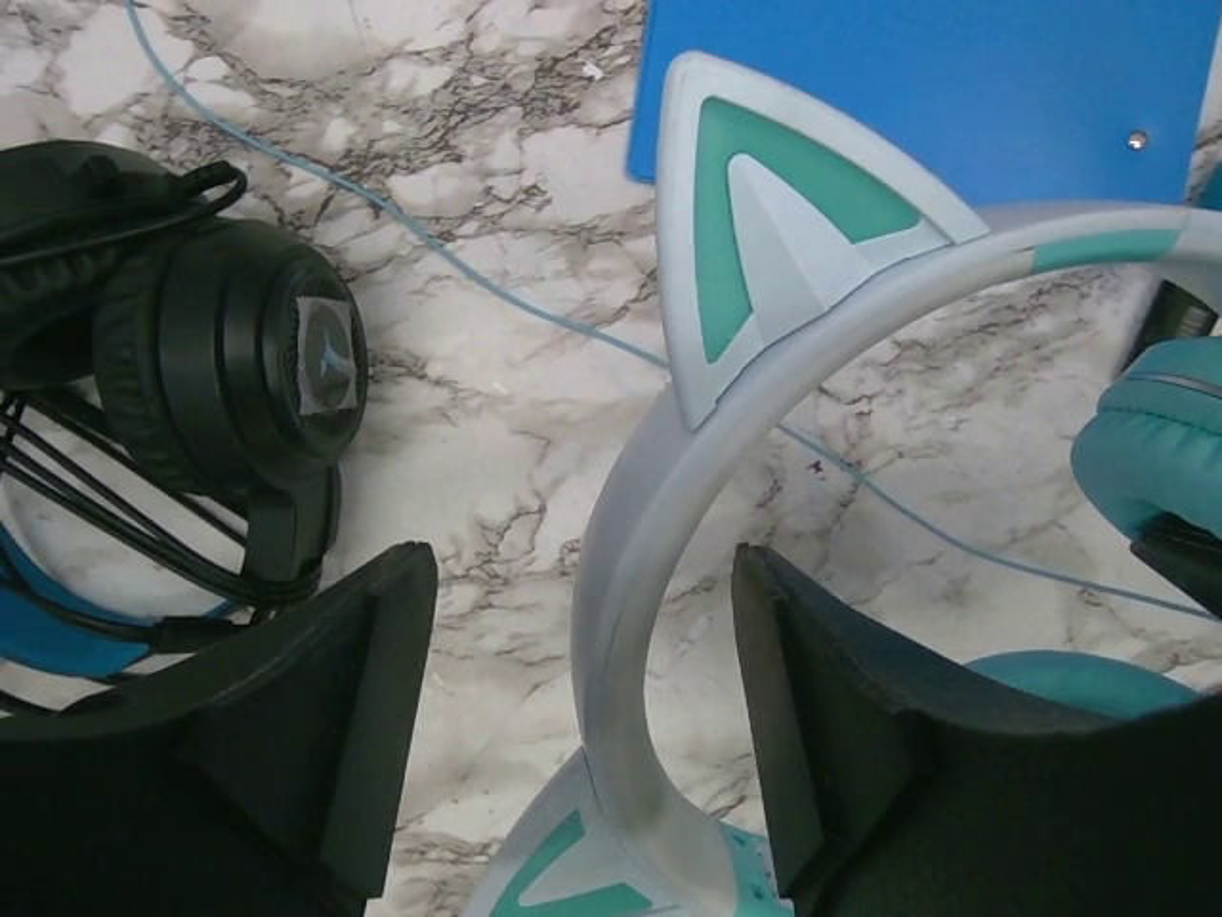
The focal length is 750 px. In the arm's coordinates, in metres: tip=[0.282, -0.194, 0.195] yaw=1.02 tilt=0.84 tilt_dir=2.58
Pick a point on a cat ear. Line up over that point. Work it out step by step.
Cat ear: at (787, 201)
Going straight down, the gripper lands at: (583, 562)
Error right in the image ≈ 0.030 m
Error up in the image ≈ 0.058 m
Image right, in the arm's axes = (cos(yaw), sin(yaw)) = (cos(1.02), sin(1.02)) = (0.523, 0.852)
Image up, in the arm's axes = (-sin(yaw), cos(yaw)) = (-0.852, 0.523)
Move = error right × image right + error up × image up = 0.030 × (0.523, 0.852) + 0.058 × (-0.852, 0.523) = (-0.034, 0.056) m
New position = tip + move = (0.282, -0.194) + (-0.034, 0.056) = (0.248, -0.138) m
Distance to move = √((-0.034)² + 0.056²) = 0.066 m
Lined up already (within 0.02 m)? 0.066 ≥ 0.02, so no
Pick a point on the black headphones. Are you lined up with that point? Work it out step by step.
Black headphones: at (218, 335)
Going straight down, the gripper lands at: (583, 562)
Error right in the image ≈ -0.114 m
Error up in the image ≈ 0.056 m
Image right, in the arm's axes = (cos(yaw), sin(yaw)) = (cos(1.02), sin(1.02)) = (0.523, 0.852)
Image up, in the arm's axes = (-sin(yaw), cos(yaw)) = (-0.852, 0.523)
Move = error right × image right + error up × image up = -0.114 × (0.523, 0.852) + 0.056 × (-0.852, 0.523) = (-0.107, -0.068) m
New position = tip + move = (0.282, -0.194) + (-0.107, -0.068) = (0.175, -0.262) m
Distance to move = √((-0.107)² + (-0.068)²) = 0.127 m
Lined up (within 0.02 m)? 0.127 ≥ 0.02, so no
